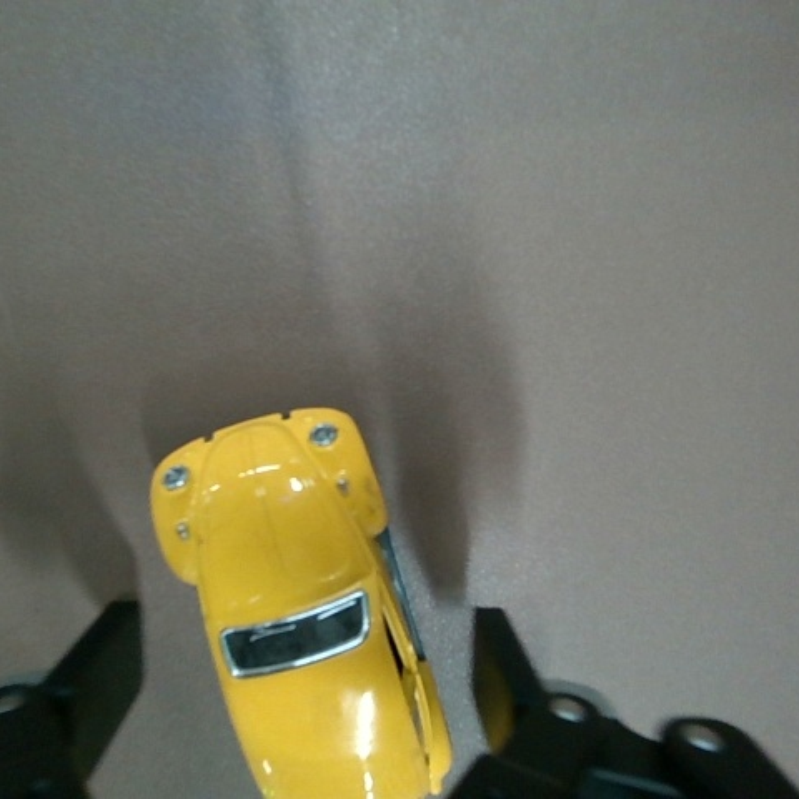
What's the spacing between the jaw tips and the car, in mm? 60
